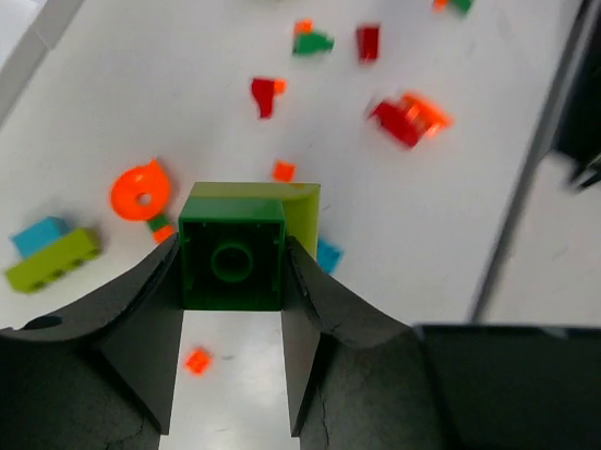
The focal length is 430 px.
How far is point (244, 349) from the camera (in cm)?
35.1
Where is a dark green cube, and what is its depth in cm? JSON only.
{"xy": [231, 236], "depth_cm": 13.0}
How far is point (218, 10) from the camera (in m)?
0.387
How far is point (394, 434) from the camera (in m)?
0.041
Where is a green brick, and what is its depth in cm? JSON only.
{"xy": [75, 247], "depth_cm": 31.4}
